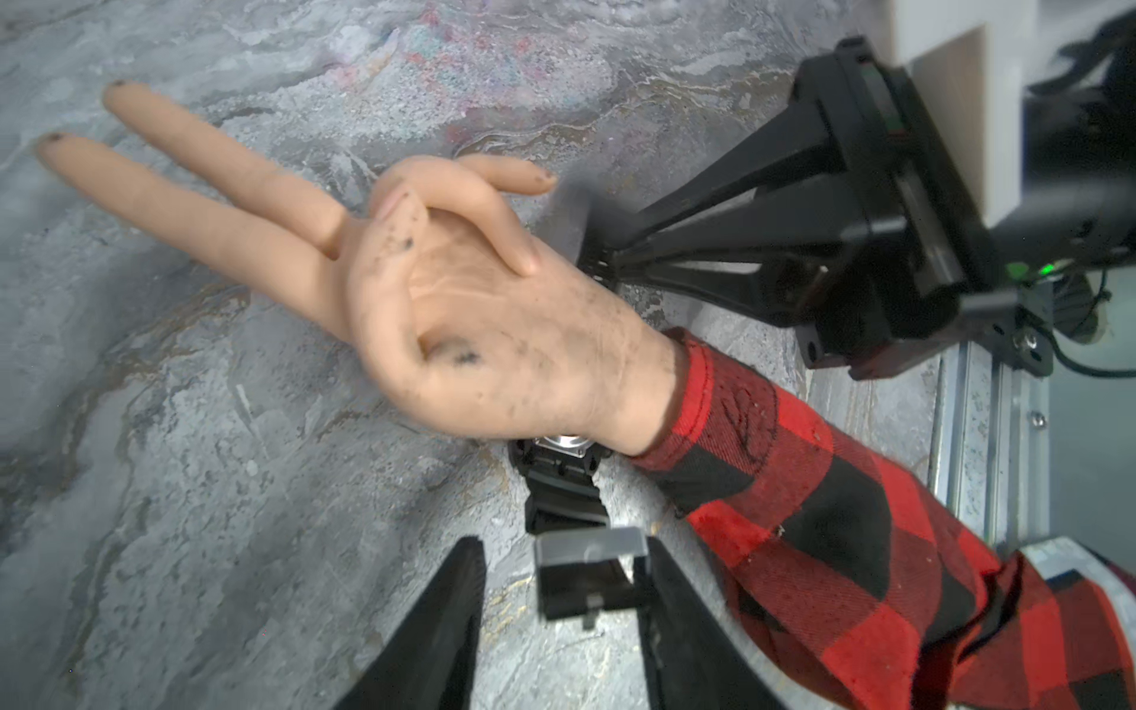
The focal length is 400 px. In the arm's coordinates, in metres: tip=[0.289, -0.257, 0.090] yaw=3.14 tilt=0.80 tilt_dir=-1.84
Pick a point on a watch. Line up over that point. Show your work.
Watch: pixel (562, 467)
Where the gripper would land: (559, 561)
Offset right in the picture ≈ 0.011 m
Offset up in the picture ≈ 0.020 m
Picture right, in the arm's axes = (cos(yaw), sin(yaw)) = (cos(3.14), sin(3.14)) = (-1.000, 0.002)
Picture up, in the arm's axes = (-sin(yaw), cos(yaw)) = (-0.002, -1.000)
Move = offset right · picture right + offset up · picture up = 0.011 · (-1.000, 0.002) + 0.020 · (-0.002, -1.000) = (-0.011, -0.020) m
New position = tip + move = (0.289, -0.257) + (-0.011, -0.020) = (0.278, -0.277) m
Distance to move = √((-0.011)² + (-0.020)²) = 0.023 m
Lined up to begin with (within 0.02 m)? 0.023 ≥ 0.02, so no
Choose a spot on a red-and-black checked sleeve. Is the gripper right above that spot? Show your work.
Red-and-black checked sleeve: pixel (830, 491)
Where the gripper would land: (559, 561)
Offset right in the picture ≈ 0.114 m
Offset up in the picture ≈ 0.011 m
Picture right, in the arm's axes = (cos(yaw), sin(yaw)) = (cos(3.14), sin(3.14)) = (-1.000, 0.002)
Picture up, in the arm's axes = (-sin(yaw), cos(yaw)) = (-0.002, -1.000)
Move = offset right · picture right + offset up · picture up = 0.114 · (-1.000, 0.002) + 0.011 · (-0.002, -1.000) = (-0.114, -0.011) m
New position = tip + move = (0.289, -0.257) + (-0.114, -0.011) = (0.175, -0.268) m
Distance to move = √((-0.114)² + (-0.011)²) = 0.115 m
Lined up (within 0.02 m)? 0.115 ≥ 0.02, so no
